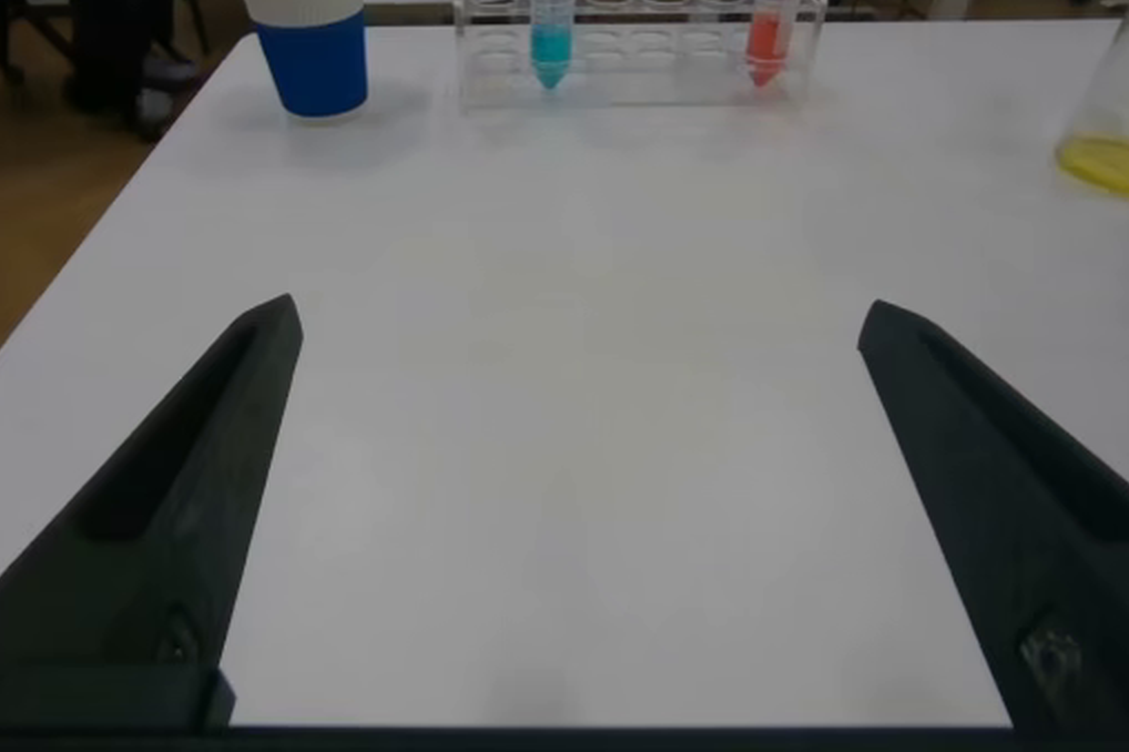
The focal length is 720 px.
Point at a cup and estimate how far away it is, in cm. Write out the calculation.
Position in the image: (307, 45)
Opposite edges: (260, 38), (362, 34)
Size in pixels = √((362 - 260)² + (38 - 34)²) = 102 px
Physical size ≈ 6.2 cm
Depth = focal length × physical size / size in pixels = 720 × 6.2 / 102 = 43.8 cm
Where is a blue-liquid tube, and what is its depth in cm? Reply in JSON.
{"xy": [548, 67], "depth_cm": 47.8}
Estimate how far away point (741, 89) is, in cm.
51.1
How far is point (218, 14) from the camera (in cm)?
273.7
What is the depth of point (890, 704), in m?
0.212
